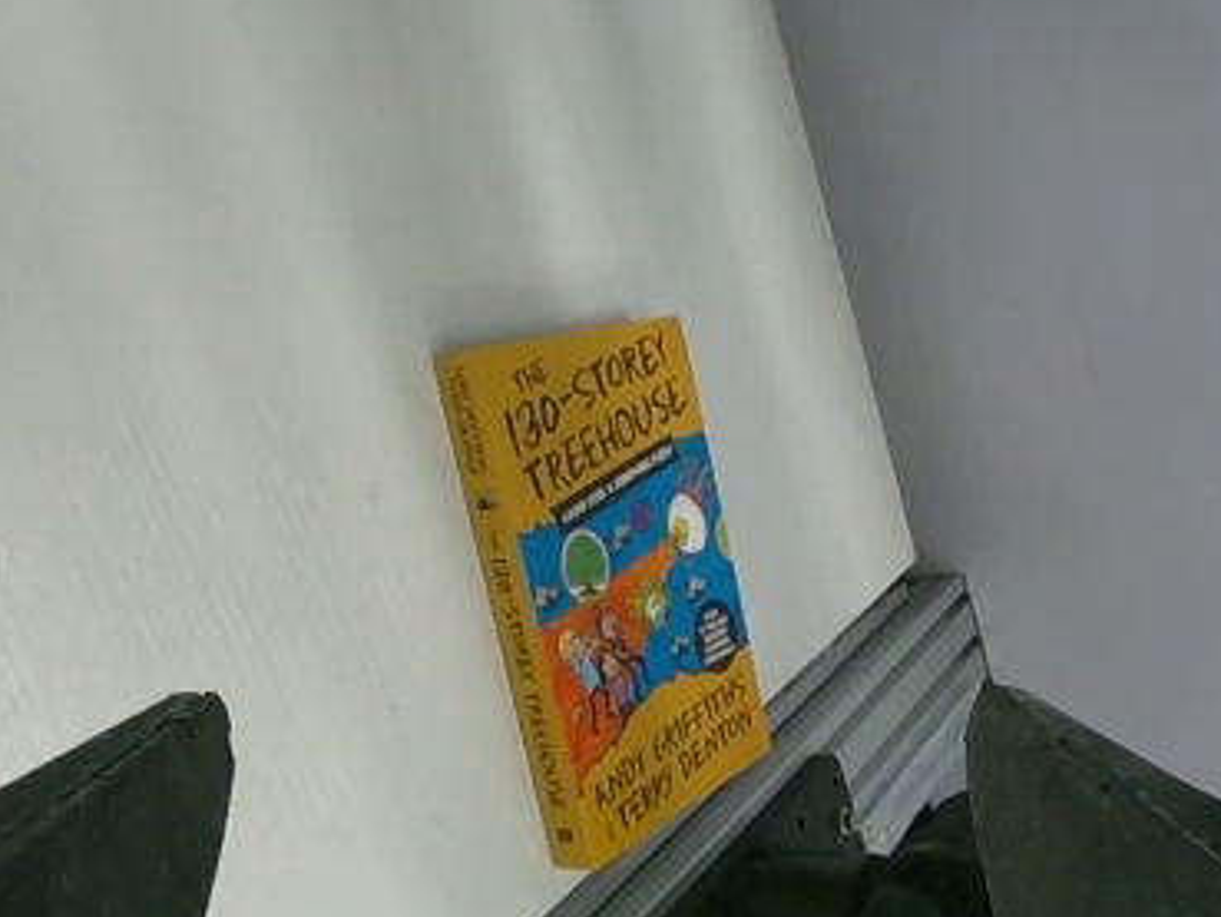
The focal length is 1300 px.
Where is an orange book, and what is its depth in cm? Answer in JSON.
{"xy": [603, 537], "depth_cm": 50.8}
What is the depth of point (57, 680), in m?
0.35
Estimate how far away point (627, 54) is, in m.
0.59
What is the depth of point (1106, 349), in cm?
71.4
